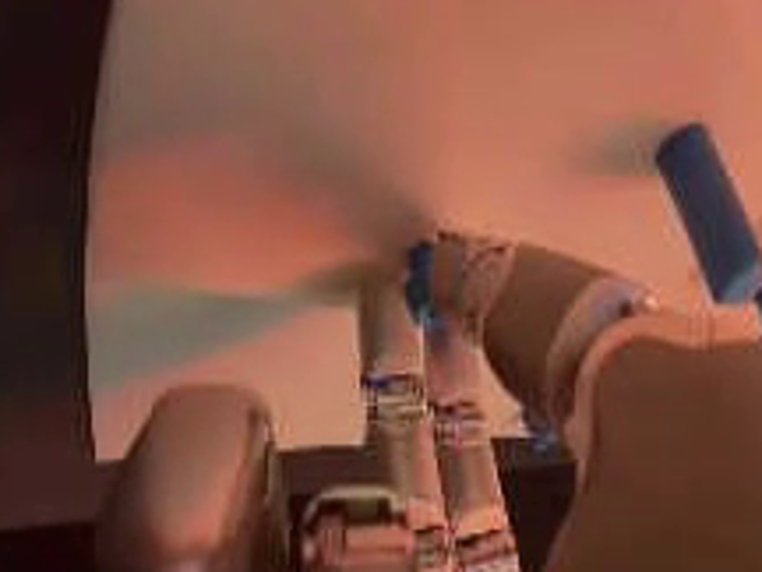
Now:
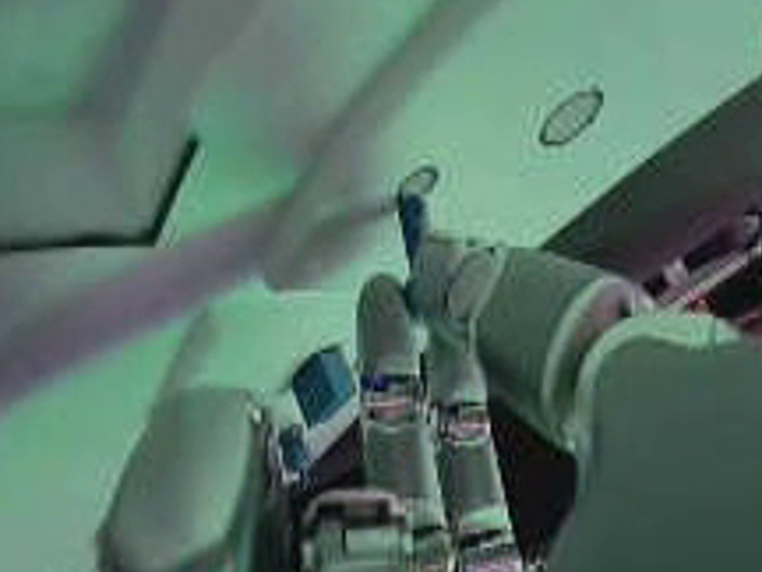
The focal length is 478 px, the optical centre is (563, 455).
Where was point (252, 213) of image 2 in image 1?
out of view
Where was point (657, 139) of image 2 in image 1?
out of view
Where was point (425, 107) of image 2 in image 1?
out of view
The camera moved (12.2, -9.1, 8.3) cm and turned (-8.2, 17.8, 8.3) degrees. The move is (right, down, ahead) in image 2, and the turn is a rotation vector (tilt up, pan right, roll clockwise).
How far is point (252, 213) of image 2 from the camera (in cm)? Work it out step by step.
In image 1: out of view, so can't triangulate
Depth by eye: about 9.1 cm
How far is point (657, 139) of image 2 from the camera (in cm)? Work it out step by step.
In image 1: out of view, so can't triangulate
Depth by eye: about 20.2 cm
